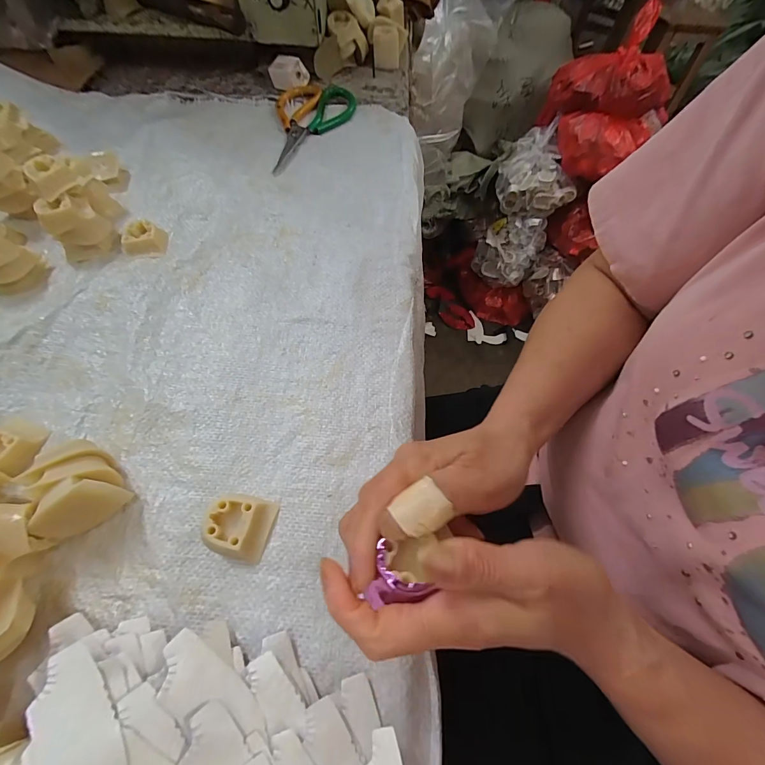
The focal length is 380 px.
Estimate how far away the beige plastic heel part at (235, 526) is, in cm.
25.0
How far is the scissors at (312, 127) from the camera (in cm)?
47.9
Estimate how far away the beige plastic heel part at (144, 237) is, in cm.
37.1
